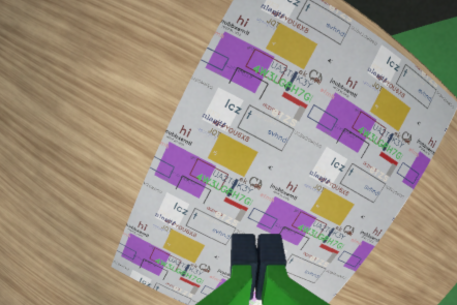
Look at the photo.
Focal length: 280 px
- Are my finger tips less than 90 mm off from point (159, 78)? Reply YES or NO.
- NO
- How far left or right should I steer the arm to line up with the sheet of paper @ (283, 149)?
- 30 mm to the right
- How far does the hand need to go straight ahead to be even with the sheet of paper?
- about 119 mm
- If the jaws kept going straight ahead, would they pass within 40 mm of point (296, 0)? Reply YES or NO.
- NO
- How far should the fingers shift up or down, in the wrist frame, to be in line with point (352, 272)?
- 126 mm down
